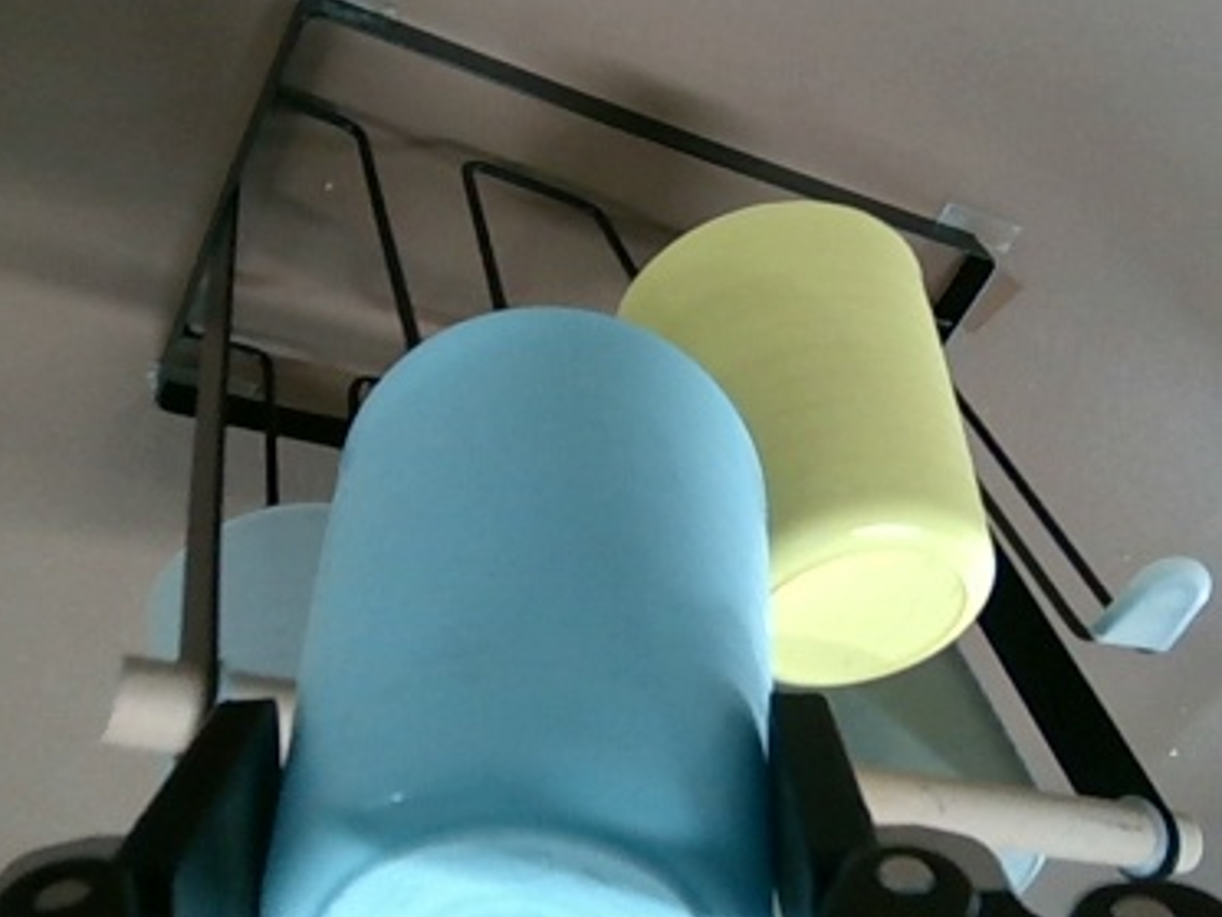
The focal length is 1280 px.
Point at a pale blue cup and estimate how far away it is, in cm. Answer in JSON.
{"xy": [523, 797], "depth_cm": 12.0}
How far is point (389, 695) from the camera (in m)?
0.13
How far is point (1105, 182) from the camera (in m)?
0.42
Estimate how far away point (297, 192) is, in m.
0.35
